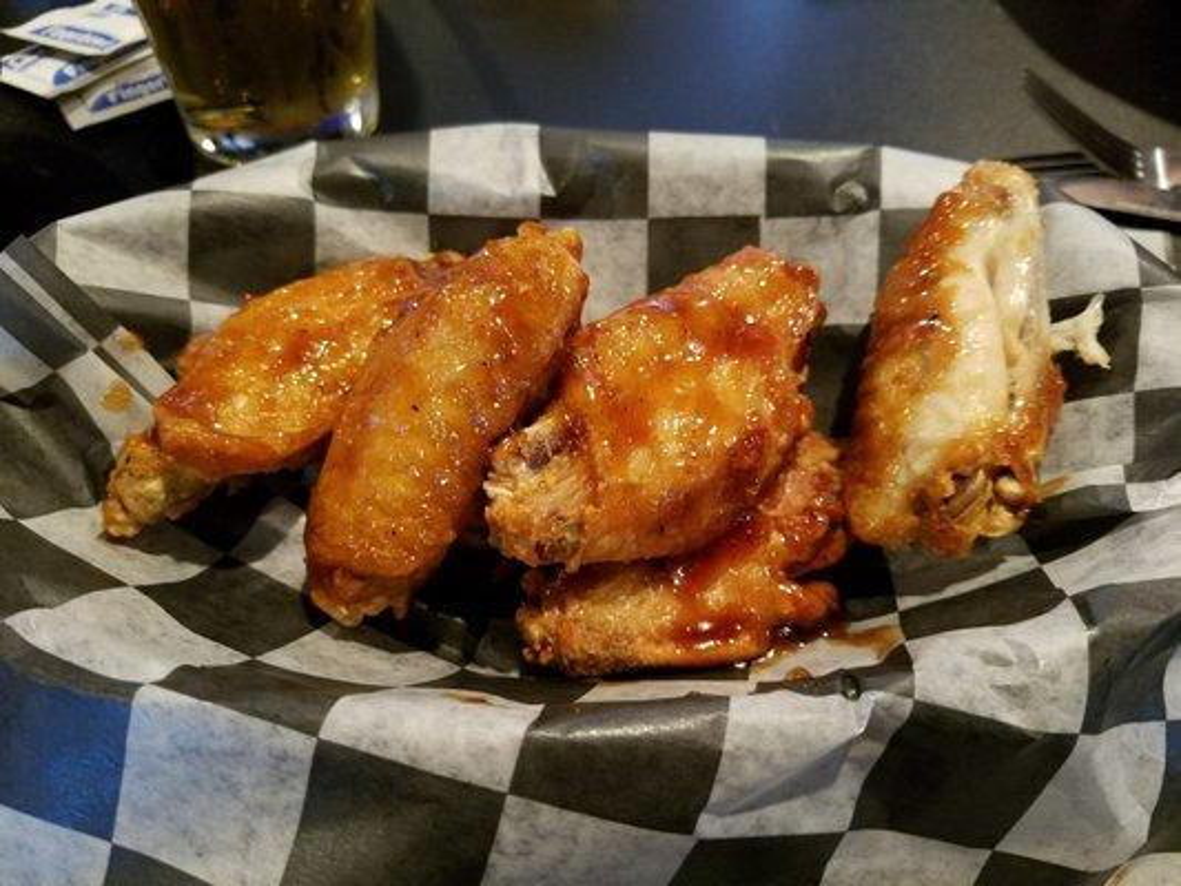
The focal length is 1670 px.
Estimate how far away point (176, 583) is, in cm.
37.2
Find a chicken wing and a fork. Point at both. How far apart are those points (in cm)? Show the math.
Chicken wing: pixel (435, 419), depth: about 35.2 cm
Fork: pixel (1106, 140), depth: about 48.5 cm
Difference in the image plane: about 20.0 cm
Depth difference = 48.5 - 35.2 = 13.3 cm
Distance = sqrt(difference in the image plane^2 + depth difference^2) = sqrt(20.0^2 + 13.3^2) = 24.0 cm
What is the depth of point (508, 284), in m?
0.36
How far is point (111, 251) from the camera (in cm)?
41.2
